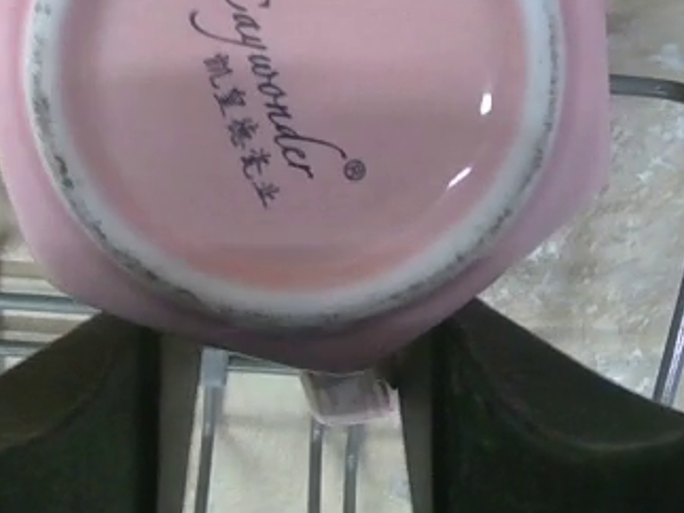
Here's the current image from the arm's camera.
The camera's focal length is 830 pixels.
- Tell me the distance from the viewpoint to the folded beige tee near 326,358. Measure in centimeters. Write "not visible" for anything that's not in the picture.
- not visible
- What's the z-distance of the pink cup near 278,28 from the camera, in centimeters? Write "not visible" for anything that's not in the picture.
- About 7.5cm from the camera.
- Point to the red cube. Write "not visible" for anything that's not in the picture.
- not visible
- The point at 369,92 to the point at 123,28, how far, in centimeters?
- I'd say 2.4cm.
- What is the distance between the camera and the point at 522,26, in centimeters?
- It's about 7.4cm away.
